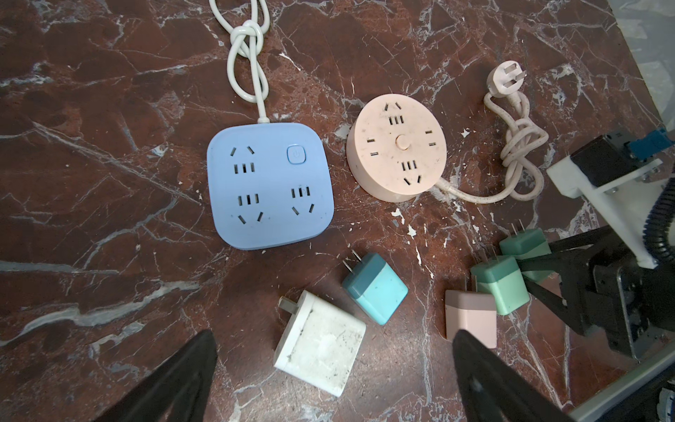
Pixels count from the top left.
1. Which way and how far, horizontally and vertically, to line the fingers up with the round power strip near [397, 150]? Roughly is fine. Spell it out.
Right: six centimetres and up: three centimetres.
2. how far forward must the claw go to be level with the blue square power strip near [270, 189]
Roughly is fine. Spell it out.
Twelve centimetres.
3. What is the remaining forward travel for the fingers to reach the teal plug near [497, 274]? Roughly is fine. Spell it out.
Twelve centimetres.
